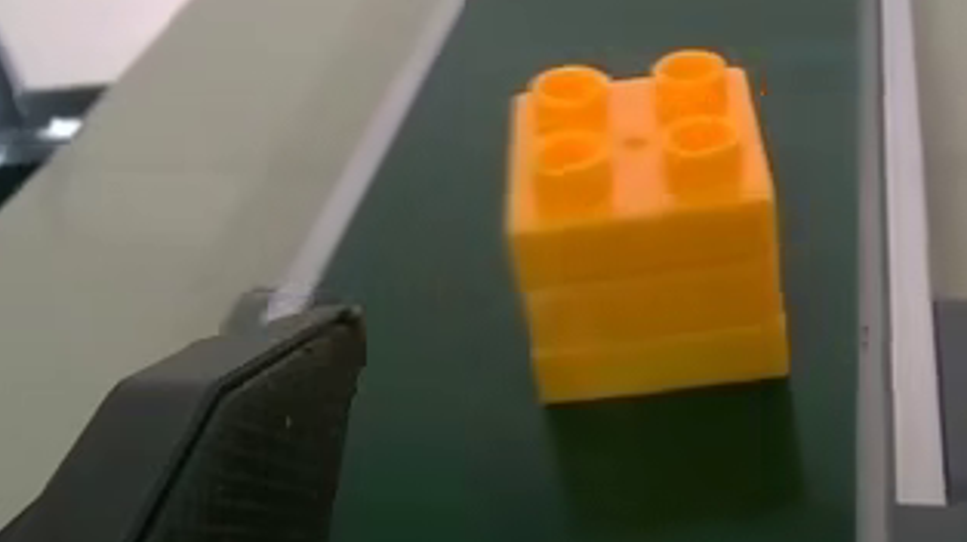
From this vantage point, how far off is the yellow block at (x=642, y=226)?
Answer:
approx. 145 millimetres
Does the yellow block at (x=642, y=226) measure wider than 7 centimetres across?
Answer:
no
